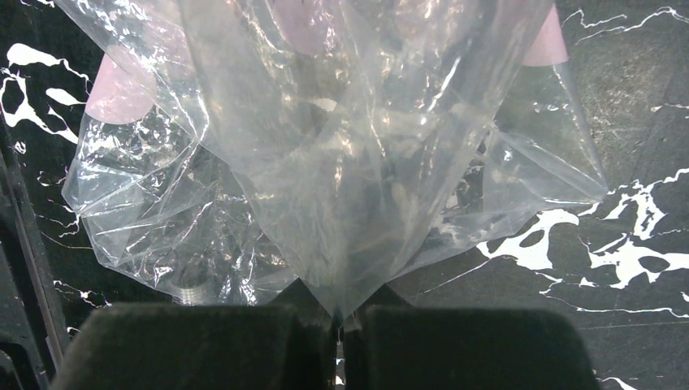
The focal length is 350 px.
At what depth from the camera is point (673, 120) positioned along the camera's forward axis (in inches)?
4.27

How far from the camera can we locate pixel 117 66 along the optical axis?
0.134 meters

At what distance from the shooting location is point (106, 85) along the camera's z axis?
13.9 cm

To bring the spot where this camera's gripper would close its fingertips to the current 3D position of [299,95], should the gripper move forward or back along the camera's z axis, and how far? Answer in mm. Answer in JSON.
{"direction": "back", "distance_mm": 24}

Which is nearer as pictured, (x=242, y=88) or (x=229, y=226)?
(x=242, y=88)

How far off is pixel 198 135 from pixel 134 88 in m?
0.030

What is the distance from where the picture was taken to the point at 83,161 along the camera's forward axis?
0.500ft

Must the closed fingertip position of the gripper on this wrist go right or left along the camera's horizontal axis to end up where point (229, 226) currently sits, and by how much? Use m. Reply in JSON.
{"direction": "left", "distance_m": 0.050}

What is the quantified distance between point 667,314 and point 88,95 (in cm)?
25.2

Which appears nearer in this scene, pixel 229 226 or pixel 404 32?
pixel 404 32

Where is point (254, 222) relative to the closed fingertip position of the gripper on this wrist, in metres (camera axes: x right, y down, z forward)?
(-0.037, -0.009, 0.004)

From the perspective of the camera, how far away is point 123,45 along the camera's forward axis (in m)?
0.130

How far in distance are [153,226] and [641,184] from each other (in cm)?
19.4

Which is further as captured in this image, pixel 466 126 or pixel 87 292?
pixel 87 292

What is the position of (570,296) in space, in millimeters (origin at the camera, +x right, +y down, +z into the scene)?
(91, 39, 141)

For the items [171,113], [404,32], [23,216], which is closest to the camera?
[404,32]

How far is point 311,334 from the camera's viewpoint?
43mm

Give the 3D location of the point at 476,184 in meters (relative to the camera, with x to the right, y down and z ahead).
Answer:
(0.048, -0.005, 0.129)

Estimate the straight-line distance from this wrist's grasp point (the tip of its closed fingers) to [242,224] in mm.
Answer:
44

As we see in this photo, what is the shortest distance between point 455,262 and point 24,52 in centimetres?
20.1

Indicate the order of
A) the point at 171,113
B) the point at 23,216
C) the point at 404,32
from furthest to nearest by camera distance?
the point at 23,216
the point at 171,113
the point at 404,32

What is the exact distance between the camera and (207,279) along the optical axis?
17.1 centimetres

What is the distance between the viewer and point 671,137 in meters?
0.110

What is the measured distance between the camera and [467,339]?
3.2 centimetres

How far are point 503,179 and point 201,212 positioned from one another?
0.408 feet

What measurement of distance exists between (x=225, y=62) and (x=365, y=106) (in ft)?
0.174

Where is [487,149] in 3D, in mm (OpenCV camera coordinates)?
(50, -17, 123)
